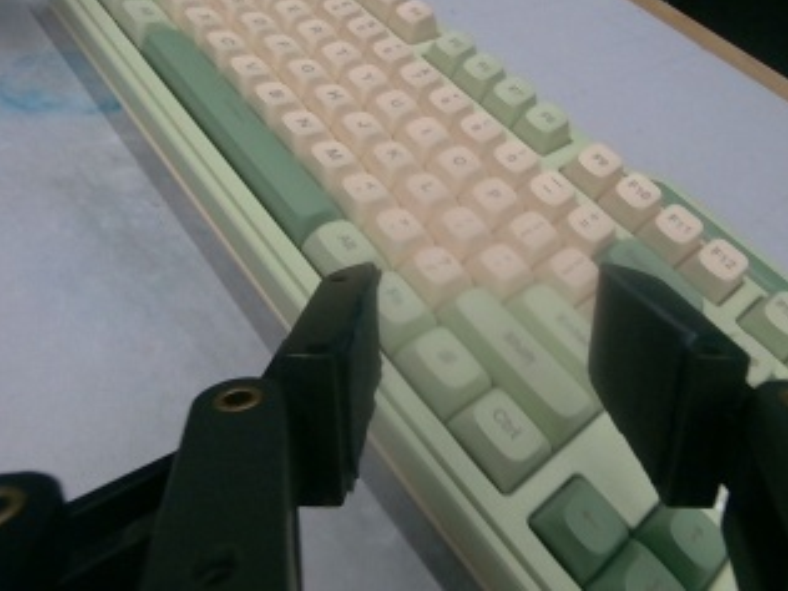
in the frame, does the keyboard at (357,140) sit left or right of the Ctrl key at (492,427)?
left

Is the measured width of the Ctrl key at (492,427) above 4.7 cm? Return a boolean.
False

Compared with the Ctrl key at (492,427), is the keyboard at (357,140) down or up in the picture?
up

